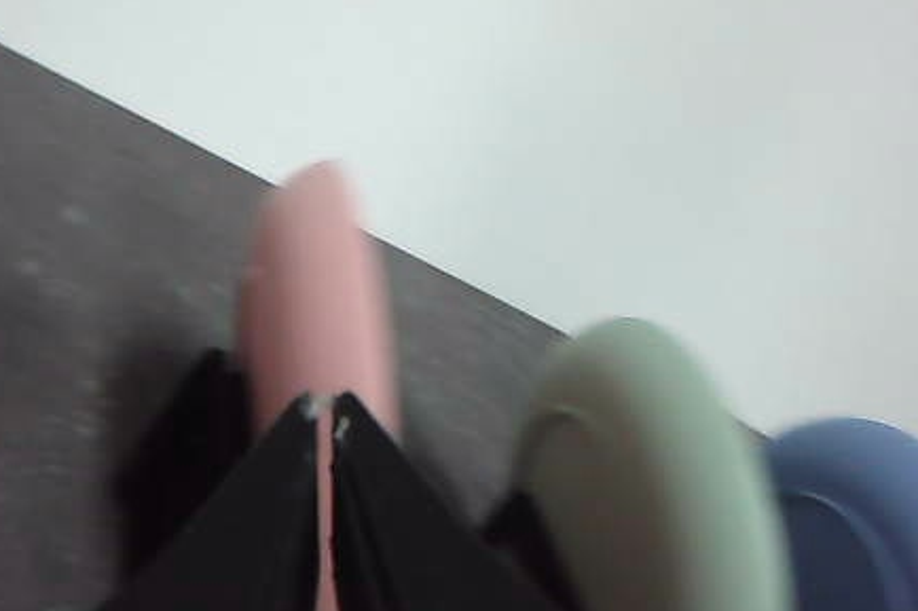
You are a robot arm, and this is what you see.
closer object to fingertips the pink plate @ (x=314, y=269) vs the green plate @ (x=658, y=500) = The pink plate
